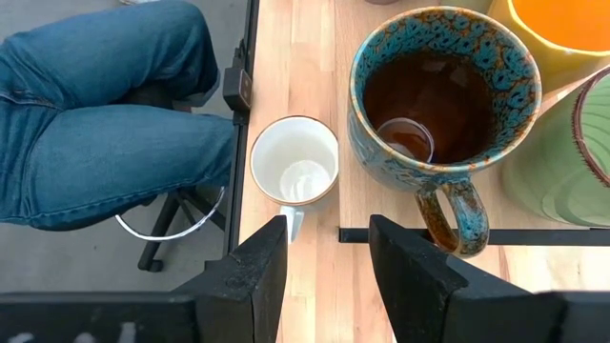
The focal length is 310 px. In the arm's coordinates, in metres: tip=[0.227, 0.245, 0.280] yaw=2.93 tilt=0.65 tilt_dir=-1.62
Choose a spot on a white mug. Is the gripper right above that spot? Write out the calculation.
White mug: at (294, 171)
Where the gripper would land: (340, 251)
Offset right in the image: about -0.043 m
Offset up in the image: about 0.075 m
Image right, in the arm's axes = (cos(yaw), sin(yaw)) = (cos(2.93), sin(2.93)) = (-0.978, 0.210)
Image up, in the arm's axes = (-sin(yaw), cos(yaw)) = (-0.210, -0.978)
Move = offset right * image right + offset up * image up = -0.043 * (-0.978, 0.210) + 0.075 * (-0.210, -0.978) = (0.026, -0.082) m
Goal = tip + move = (0.227, 0.245) + (0.026, -0.082) = (0.253, 0.163) m
Length of the move = sqrt(0.026^2 + (-0.082)^2) = 0.086 m
Lined up (within 0.02 m)? 0.086 >= 0.02, so no
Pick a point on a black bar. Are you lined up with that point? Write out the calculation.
Black bar: at (539, 238)
Where the gripper would land: (340, 251)
Offset right in the image: about 0.145 m
Offset up in the image: about 0.004 m
Image right, in the arm's axes = (cos(yaw), sin(yaw)) = (cos(2.93), sin(2.93)) = (-0.978, 0.210)
Image up, in the arm's axes = (-sin(yaw), cos(yaw)) = (-0.210, -0.978)
Move = offset right * image right + offset up * image up = 0.145 * (-0.978, 0.210) + 0.004 * (-0.210, -0.978) = (-0.143, 0.027) m
Goal = tip + move = (0.227, 0.245) + (-0.143, 0.027) = (0.084, 0.272) m
Length of the move = sqrt((-0.143)^2 + 0.027^2) = 0.146 m
Lined up (within 0.02 m)? 0.146 >= 0.02, so no
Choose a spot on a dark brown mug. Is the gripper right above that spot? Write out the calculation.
Dark brown mug: at (443, 95)
Where the gripper would land: (340, 251)
Offset right in the image: about 0.080 m
Offset up in the image: about 0.103 m
Image right, in the arm's axes = (cos(yaw), sin(yaw)) = (cos(2.93), sin(2.93)) = (-0.978, 0.210)
Image up, in the arm's axes = (-sin(yaw), cos(yaw)) = (-0.210, -0.978)
Move = offset right * image right + offset up * image up = 0.080 * (-0.978, 0.210) + 0.103 * (-0.210, -0.978) = (-0.100, -0.084) m
Goal = tip + move = (0.227, 0.245) + (-0.100, -0.084) = (0.127, 0.161) m
Length of the move = sqrt((-0.100)^2 + (-0.084)^2) = 0.131 m
Lined up (within 0.02 m)? 0.131 >= 0.02, so no
